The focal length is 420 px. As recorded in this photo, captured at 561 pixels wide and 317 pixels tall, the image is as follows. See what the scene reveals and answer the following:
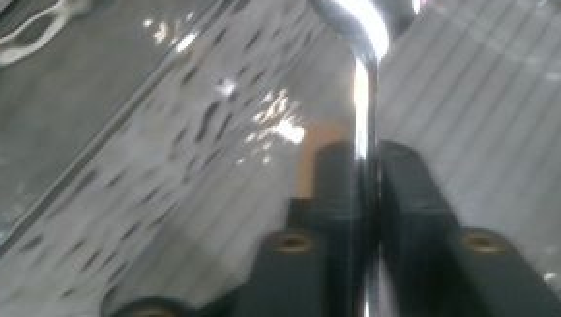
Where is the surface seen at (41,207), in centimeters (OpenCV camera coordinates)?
(-6.4, 1.3, 12.1)

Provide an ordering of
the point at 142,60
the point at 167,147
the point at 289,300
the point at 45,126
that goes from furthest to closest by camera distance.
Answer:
the point at 142,60 → the point at 45,126 → the point at 167,147 → the point at 289,300

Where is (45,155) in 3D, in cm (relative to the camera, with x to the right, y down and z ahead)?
(-9.8, -0.1, 18.7)

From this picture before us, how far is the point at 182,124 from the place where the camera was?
15.5 centimetres

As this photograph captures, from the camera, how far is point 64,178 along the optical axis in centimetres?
12.2

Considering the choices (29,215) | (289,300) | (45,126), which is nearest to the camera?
(289,300)

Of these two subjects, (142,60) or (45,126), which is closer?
(45,126)

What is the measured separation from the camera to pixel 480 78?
7.49 inches

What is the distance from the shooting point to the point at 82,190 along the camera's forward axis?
0.132m

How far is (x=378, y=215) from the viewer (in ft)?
0.290

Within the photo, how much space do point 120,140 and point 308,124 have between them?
8.8cm

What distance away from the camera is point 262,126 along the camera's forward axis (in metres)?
0.197

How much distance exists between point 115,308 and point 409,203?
0.153m

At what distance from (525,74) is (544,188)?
55mm

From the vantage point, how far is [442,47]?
0.196m

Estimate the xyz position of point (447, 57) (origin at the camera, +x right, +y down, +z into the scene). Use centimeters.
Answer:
(8.1, -4.9, 19.5)

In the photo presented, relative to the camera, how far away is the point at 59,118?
180 millimetres

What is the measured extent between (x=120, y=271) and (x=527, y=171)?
181 millimetres

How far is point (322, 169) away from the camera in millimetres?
89

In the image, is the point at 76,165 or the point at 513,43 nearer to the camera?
the point at 76,165

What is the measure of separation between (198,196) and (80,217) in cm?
6.0

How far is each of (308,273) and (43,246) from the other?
10.2cm

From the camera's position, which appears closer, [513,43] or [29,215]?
[29,215]
